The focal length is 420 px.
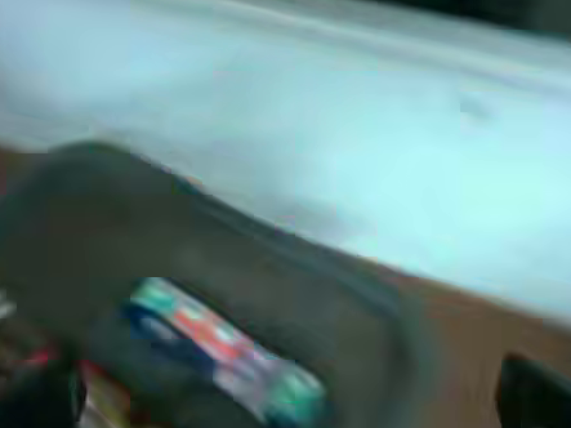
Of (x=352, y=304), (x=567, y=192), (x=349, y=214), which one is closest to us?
(x=352, y=304)

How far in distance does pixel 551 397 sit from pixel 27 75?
2.612 ft

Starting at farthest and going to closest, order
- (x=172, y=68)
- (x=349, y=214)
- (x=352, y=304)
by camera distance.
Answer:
(x=349, y=214), (x=172, y=68), (x=352, y=304)

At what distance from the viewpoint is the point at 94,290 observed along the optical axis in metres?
0.558

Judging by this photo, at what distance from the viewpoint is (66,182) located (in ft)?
1.586

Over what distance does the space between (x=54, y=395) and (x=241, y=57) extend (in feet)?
1.560

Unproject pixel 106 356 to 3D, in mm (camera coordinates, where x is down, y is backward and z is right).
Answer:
(183, -535, -230)

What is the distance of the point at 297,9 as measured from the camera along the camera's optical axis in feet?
1.480

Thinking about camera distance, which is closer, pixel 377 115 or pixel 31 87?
pixel 377 115

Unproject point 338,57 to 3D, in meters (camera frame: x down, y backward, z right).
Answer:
(-0.171, -0.458, 0.058)

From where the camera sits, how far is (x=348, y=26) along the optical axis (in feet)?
1.437

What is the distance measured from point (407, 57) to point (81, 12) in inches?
16.34

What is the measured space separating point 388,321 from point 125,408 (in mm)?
331

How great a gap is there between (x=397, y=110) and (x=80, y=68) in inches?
18.15

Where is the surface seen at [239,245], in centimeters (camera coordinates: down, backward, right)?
(3.2, -42.2, -4.6)

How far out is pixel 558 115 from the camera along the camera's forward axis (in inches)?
16.40

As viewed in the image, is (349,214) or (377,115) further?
(349,214)

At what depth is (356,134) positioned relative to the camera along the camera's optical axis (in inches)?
20.71

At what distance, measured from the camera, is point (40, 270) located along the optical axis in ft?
1.606

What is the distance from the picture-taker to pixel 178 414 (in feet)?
1.597

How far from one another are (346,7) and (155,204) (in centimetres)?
29.9

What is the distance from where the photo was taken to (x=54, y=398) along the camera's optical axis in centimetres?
8.4

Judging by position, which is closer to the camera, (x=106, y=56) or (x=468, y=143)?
(x=468, y=143)
